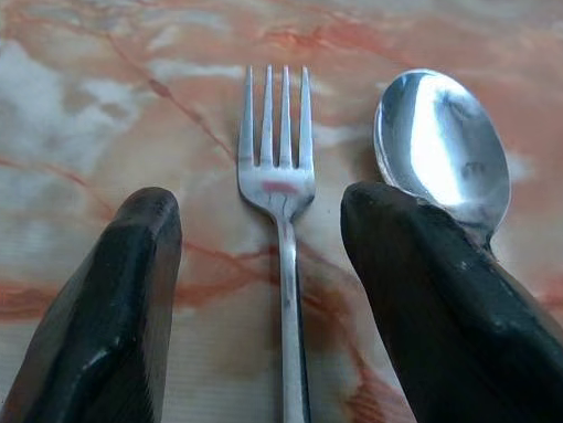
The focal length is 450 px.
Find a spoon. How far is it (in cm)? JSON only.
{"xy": [442, 145], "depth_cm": 13.4}
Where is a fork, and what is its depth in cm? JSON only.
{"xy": [280, 168], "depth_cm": 14.0}
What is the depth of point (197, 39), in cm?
19.6
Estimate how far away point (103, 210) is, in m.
0.132
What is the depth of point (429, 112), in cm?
13.9
